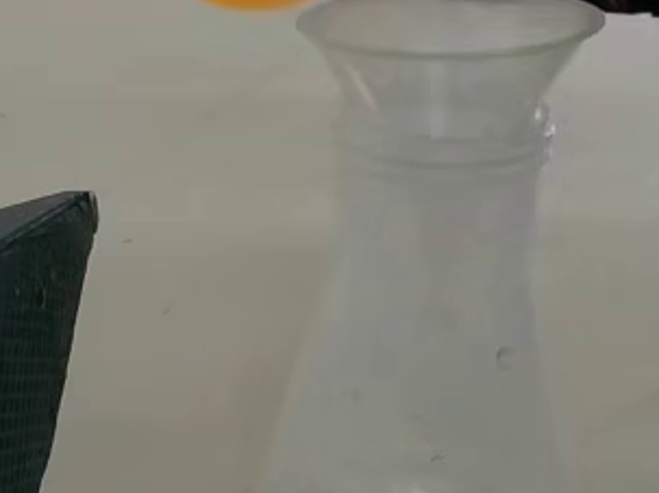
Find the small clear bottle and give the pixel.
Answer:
(427,387)

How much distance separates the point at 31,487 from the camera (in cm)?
8.3

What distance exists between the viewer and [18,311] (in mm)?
78

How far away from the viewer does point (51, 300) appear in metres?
0.09

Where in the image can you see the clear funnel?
[449,29]

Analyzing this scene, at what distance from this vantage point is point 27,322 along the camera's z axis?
80 millimetres
